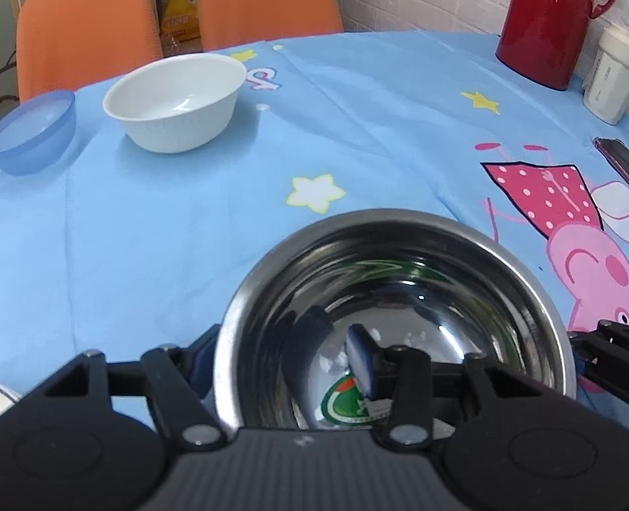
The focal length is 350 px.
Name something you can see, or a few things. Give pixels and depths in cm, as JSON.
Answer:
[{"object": "worktop", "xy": [153, 239], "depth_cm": 19.7}]

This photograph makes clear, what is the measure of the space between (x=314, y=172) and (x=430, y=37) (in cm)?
40.0

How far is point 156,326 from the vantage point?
0.165 metres

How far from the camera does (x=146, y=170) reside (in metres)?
0.235

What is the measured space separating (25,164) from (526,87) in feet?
1.907

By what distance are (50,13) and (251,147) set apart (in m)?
0.718

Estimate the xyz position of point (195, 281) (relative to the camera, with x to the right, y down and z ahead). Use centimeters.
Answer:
(-6.4, 1.4, 18.2)

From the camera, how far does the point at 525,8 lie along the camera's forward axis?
1.145ft

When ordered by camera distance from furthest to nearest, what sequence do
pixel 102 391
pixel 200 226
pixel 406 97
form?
pixel 406 97 → pixel 200 226 → pixel 102 391

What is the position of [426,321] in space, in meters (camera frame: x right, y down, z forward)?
(0.052, 0.031, 0.158)

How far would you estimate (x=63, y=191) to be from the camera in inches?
8.61

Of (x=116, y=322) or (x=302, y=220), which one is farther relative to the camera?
(x=302, y=220)

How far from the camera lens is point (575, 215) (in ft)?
0.764

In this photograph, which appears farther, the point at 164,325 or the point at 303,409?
the point at 164,325

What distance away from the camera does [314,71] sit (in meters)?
0.339

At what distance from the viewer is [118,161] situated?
240 millimetres

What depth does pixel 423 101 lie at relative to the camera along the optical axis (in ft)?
1.028

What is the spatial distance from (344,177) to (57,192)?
0.220 m
